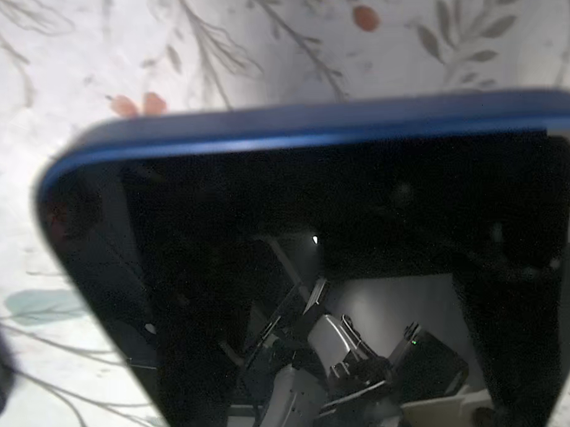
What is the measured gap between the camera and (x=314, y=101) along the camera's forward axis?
0.123 metres

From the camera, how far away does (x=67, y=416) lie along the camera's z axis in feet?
0.570

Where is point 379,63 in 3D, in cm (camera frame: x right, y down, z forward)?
(2.8, -4.1, 11.9)

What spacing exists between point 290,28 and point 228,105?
0.026 metres

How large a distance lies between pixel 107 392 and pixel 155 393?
0.110m

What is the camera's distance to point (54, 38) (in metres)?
0.107

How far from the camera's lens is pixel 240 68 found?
11.5 centimetres

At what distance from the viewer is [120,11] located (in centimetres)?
10.6

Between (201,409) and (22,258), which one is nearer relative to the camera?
(201,409)

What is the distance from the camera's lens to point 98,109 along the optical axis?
0.117 m

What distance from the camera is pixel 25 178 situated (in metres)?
0.124

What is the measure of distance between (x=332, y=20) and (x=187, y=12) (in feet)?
0.119

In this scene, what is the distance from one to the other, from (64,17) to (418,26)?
8.8 centimetres

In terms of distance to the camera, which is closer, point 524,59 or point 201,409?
point 201,409

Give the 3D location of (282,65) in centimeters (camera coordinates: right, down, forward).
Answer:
(0.0, -3.8, 11.6)

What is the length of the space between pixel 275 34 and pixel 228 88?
0.018 metres

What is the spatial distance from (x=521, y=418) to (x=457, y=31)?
0.099 metres

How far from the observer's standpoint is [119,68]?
0.367 ft

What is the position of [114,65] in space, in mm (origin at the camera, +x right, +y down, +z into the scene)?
(-40, -34, 112)

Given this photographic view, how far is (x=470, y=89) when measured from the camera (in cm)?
12.7
